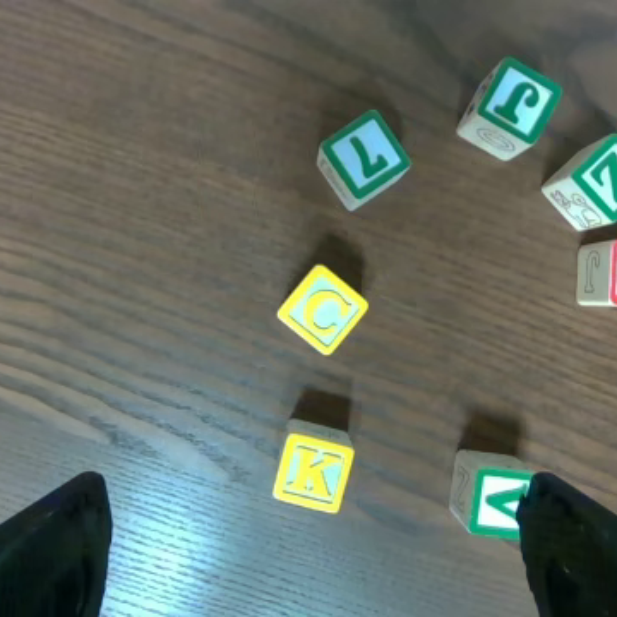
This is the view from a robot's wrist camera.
- An arm moving in from the image's right side grabs the first object it reaches horizontally. Which is it, the block at (515, 101) or the yellow cube at (324, 309)?
A. the yellow cube
B. the block
- B
- A sideways reach starts at the block at (515, 101) and ends at the yellow cube at (324, 309). Which image direction is that, right or left?
A. left
B. right
- A
